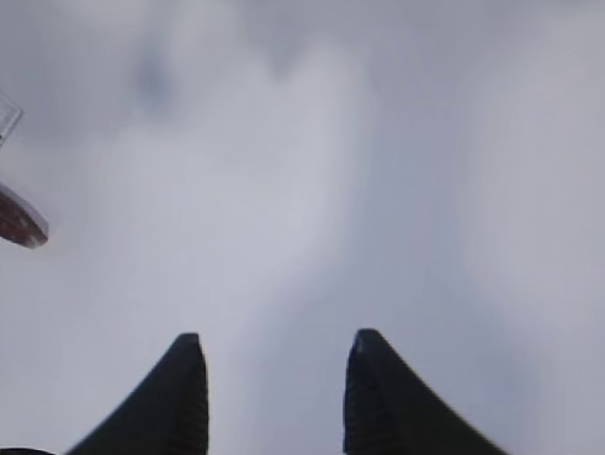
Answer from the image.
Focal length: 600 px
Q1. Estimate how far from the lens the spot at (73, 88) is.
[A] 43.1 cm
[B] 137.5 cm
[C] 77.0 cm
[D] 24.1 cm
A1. D

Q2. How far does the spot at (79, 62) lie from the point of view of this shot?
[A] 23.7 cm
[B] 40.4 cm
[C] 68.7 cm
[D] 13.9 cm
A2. A

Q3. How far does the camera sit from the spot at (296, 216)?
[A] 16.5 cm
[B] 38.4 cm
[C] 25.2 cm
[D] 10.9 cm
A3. C

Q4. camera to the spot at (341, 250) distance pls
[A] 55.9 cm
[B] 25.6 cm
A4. B

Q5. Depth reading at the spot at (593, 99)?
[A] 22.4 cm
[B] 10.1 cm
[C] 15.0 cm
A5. A

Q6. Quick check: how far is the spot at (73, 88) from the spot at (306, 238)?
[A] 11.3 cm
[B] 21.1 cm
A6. A

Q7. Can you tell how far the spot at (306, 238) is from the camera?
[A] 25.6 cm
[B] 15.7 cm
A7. A

